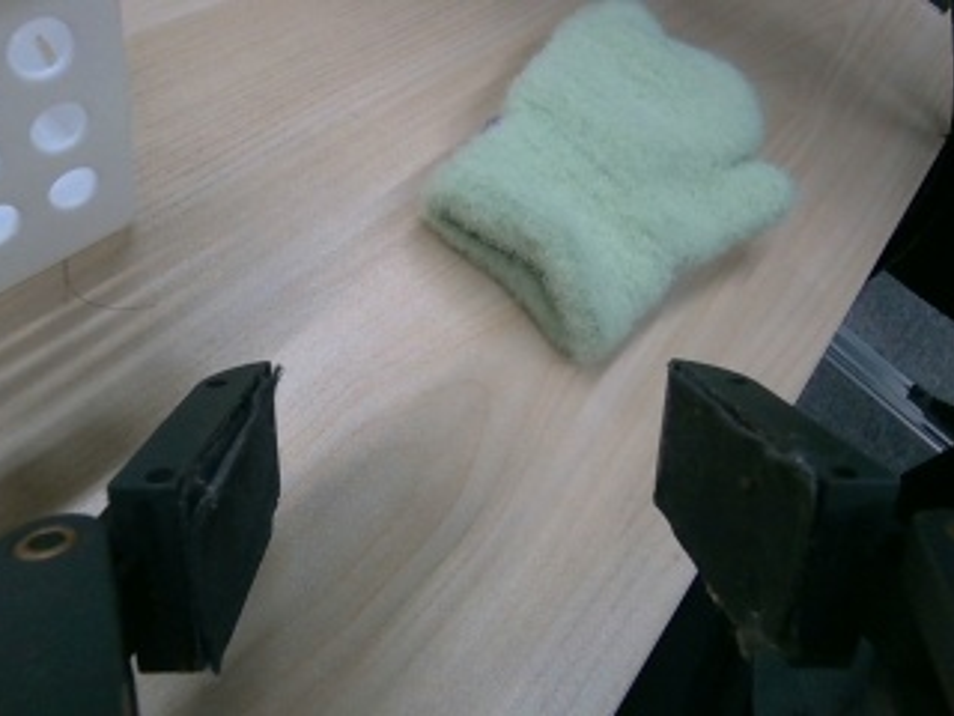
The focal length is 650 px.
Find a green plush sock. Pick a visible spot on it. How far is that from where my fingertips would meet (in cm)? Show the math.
Where the fingertips would meet: pixel (475, 401), depth: about 11.4 cm
Green plush sock: pixel (612, 186), depth: about 17.4 cm
Forward = object depth - fingertip depth = 17.4 - 11.4 = 6.0 cm
Right of the fingertips: about 4.2 cm
Down from the fingertips: about -5.4 cm
Distance = sqrt(forward^2 + right^2 + down^2) = sqrt(6.0^2 + 4.2^2 + (-5.4)^2) = 9.1 cm
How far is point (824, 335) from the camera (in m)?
0.191
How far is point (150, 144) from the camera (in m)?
0.153
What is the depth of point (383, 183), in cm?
16.8
